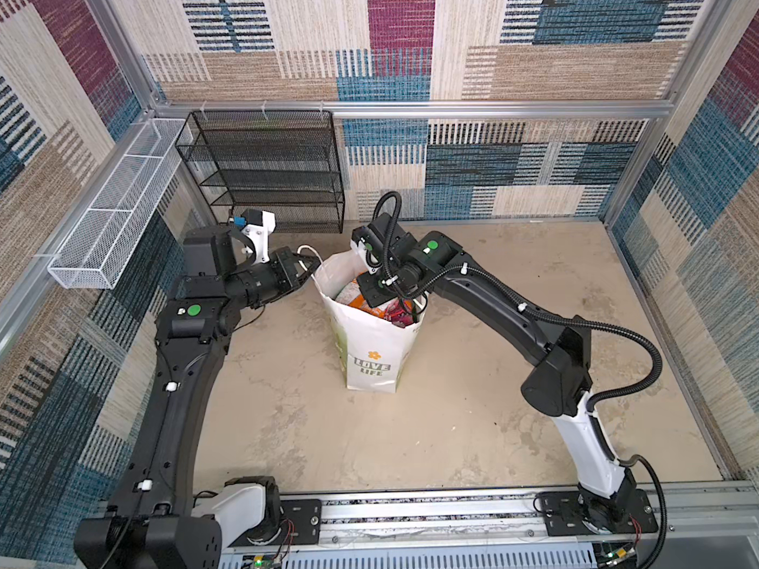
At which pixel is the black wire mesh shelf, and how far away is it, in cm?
(238, 162), 110.6 cm
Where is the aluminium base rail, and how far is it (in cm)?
(495, 531), 74.1 cm
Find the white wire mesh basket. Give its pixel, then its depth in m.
(96, 253), 0.711 m
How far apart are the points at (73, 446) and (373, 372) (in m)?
0.536
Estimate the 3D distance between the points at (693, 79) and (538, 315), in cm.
77.6
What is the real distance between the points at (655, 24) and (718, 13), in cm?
10.8
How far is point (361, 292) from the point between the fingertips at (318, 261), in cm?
9.9
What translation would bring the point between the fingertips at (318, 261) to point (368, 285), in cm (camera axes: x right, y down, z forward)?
8.7, 4.3, 2.9
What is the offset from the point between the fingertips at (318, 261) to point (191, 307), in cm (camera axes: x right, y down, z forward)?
-11.1, 5.8, -21.9
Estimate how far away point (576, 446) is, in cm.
62.2
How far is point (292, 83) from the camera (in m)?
0.933
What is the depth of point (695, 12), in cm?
85.0
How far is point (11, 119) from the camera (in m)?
0.610
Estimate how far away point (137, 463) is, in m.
0.401
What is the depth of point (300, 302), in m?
1.061
